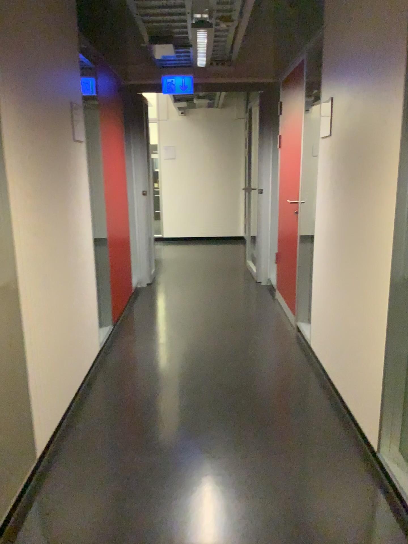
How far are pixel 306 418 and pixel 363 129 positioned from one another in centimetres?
150

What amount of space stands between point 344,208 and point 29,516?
78.9 inches

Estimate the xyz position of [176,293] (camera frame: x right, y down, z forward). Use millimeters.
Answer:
(-289, 294, 4875)

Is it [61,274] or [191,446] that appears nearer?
[191,446]

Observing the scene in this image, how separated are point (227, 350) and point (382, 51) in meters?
2.22

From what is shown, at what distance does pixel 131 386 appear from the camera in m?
2.81

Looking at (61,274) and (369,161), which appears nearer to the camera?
(369,161)

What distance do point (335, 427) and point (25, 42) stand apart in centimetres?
234

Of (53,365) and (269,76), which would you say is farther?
(269,76)

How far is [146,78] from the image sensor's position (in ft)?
15.5

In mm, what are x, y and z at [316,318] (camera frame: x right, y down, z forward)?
(714, 332, 2840)

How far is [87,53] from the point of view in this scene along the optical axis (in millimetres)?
3016

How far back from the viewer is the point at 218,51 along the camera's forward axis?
388 centimetres

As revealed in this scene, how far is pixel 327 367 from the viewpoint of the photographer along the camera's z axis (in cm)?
273

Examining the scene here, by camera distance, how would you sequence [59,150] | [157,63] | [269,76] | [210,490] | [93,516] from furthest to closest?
[269,76] → [157,63] → [59,150] → [210,490] → [93,516]

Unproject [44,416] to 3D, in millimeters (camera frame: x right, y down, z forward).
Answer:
(-735, 698, 2094)

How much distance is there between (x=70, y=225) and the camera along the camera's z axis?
2594 millimetres

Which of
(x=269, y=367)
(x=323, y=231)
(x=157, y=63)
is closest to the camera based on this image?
(x=323, y=231)

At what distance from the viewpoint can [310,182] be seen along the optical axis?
3.37 m

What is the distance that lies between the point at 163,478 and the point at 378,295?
121 centimetres

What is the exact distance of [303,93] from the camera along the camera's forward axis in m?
3.39

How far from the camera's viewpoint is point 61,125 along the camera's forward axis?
242 cm

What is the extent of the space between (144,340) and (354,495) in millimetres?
2088
